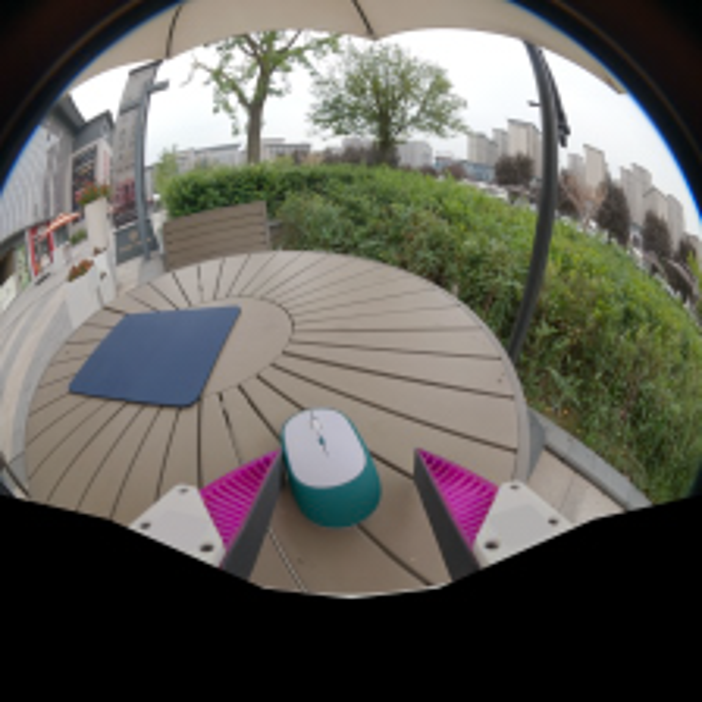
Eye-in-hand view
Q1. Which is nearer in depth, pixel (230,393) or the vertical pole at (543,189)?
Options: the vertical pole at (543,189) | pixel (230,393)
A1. pixel (230,393)

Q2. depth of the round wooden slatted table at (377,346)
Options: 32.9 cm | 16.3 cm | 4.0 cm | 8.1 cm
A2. 32.9 cm

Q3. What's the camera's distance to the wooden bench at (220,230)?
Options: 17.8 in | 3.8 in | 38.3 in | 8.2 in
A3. 38.3 in

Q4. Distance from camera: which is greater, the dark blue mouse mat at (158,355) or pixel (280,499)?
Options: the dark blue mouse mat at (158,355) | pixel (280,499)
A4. the dark blue mouse mat at (158,355)

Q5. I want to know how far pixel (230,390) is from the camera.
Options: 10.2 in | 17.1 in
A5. 10.2 in

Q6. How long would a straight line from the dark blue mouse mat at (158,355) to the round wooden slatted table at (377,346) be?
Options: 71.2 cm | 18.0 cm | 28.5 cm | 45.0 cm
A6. 28.5 cm

